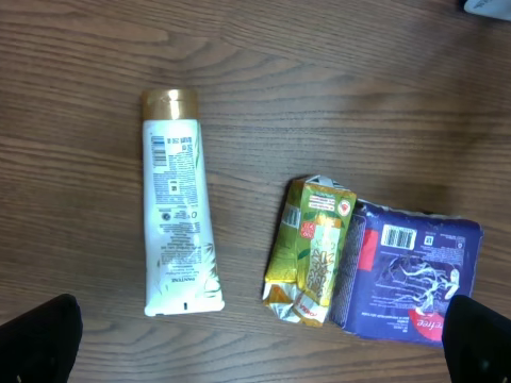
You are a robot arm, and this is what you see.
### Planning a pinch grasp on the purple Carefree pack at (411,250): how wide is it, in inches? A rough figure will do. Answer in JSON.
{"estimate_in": 5}

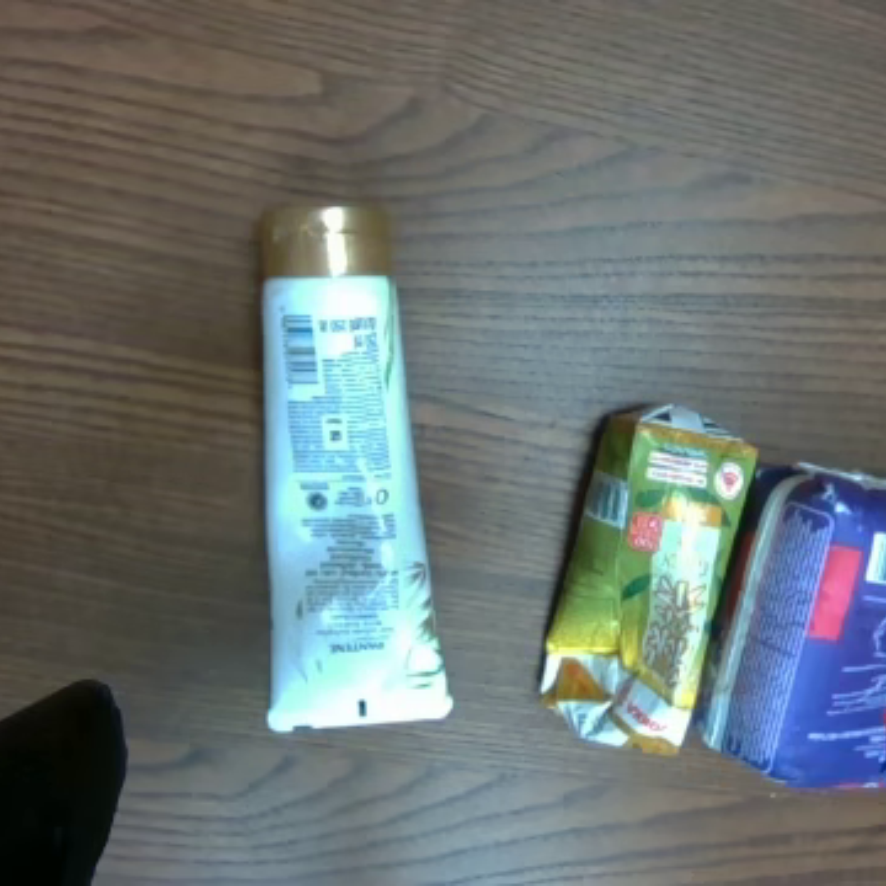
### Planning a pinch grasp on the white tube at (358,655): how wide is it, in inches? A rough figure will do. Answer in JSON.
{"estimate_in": 2}

